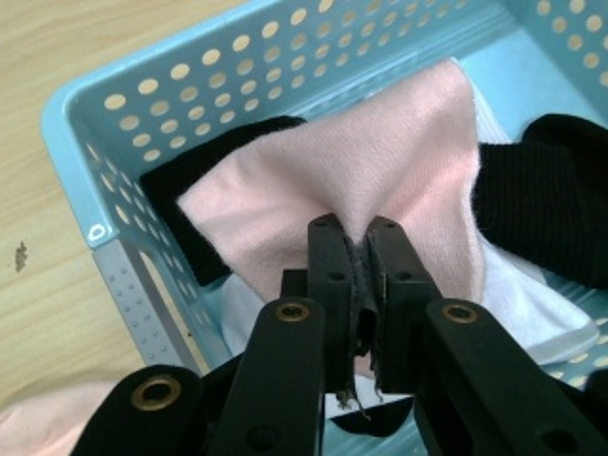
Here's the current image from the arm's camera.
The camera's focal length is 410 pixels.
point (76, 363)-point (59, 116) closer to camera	Point (59, 116)
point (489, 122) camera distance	24.6cm
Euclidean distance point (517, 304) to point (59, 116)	20.9cm
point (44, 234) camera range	22.9cm
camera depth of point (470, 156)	12.5cm
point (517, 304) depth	19.0cm
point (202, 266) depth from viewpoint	21.4cm
